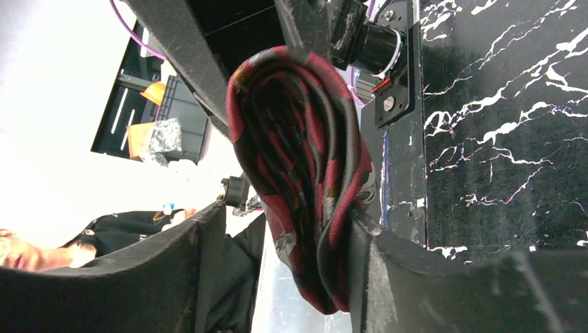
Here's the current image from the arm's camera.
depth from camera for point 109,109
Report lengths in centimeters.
249 centimeters
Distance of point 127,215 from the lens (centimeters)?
118 centimeters
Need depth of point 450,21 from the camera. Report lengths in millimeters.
338 millimeters
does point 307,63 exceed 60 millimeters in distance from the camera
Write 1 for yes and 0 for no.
1
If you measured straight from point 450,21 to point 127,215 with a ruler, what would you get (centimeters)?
122 centimeters
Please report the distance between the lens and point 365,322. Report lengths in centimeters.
9 centimeters
